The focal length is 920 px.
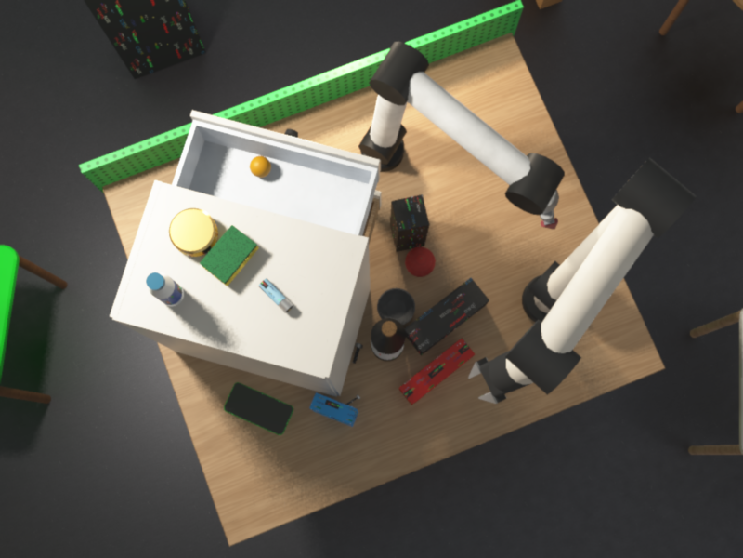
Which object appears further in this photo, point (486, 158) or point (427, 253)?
point (427, 253)

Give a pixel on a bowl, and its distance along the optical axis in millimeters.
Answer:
(396, 305), 2195 millimeters

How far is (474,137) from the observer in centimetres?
174.1

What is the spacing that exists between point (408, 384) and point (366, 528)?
3.180 feet

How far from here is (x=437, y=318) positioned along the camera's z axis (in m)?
2.120

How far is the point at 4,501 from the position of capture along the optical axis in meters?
2.938

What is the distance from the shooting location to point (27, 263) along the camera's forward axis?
106.94 inches

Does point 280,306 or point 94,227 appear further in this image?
point 94,227

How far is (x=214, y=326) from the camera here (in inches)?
65.26

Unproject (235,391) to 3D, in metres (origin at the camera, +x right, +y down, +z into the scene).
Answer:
(-0.319, 0.265, 2.154)

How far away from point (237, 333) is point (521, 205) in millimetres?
598

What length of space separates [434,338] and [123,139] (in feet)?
5.166

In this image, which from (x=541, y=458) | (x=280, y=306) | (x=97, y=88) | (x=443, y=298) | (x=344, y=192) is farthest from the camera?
(x=97, y=88)

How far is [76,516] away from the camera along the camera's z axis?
2.928 meters

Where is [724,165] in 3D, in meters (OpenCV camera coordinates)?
(1.208, -0.389, 3.137)

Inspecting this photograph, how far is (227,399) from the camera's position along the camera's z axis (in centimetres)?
215.3

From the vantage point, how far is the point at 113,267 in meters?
3.080

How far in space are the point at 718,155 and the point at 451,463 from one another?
1389mm
